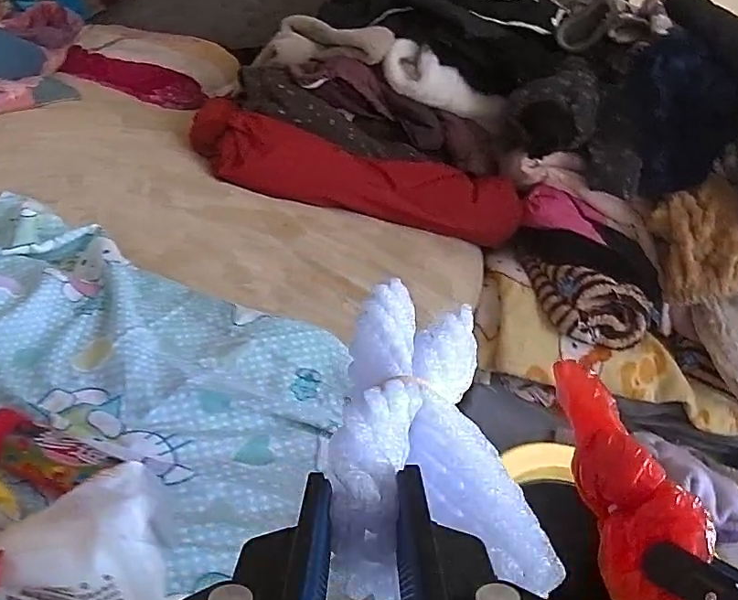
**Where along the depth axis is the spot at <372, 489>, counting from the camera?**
~119 millimeters

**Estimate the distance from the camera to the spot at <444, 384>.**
~149 millimeters

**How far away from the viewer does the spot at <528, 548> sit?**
~127 millimeters

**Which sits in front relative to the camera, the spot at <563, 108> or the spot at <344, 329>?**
the spot at <344, 329>

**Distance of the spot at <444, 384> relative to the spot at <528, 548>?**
~49 millimeters

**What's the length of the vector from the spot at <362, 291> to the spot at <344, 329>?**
~93 millimeters

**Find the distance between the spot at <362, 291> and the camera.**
~615 millimeters

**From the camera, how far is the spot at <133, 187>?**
~666 millimeters

